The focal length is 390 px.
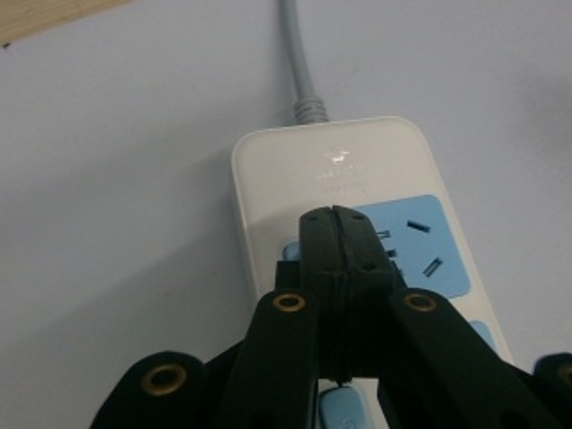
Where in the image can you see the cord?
(299, 61)

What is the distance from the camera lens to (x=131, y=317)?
0.132 m

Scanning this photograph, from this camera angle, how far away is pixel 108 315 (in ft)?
0.430

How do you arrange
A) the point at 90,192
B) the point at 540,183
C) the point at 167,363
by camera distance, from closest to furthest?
1. the point at 167,363
2. the point at 90,192
3. the point at 540,183

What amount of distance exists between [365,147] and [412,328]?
0.260 feet

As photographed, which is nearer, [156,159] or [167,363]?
[167,363]

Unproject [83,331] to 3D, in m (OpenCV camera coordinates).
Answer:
(-0.067, 0.039, 0.129)

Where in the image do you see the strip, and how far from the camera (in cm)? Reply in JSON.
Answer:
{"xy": [336, 168], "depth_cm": 12.7}

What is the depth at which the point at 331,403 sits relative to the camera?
3.48 inches

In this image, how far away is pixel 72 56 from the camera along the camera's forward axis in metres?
0.165

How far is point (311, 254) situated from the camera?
0.083 m

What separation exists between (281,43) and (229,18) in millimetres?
27

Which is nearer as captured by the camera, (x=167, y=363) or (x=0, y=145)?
(x=167, y=363)

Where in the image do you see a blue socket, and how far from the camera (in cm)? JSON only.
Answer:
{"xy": [417, 242], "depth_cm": 12.1}

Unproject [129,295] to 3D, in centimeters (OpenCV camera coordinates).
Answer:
(-5.4, 2.8, 13.4)

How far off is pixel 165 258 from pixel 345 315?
0.275 feet

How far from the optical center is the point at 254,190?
0.122 meters

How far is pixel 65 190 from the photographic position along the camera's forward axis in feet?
0.474

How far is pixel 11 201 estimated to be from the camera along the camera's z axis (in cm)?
14.1

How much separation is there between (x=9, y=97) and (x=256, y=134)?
4.13 inches
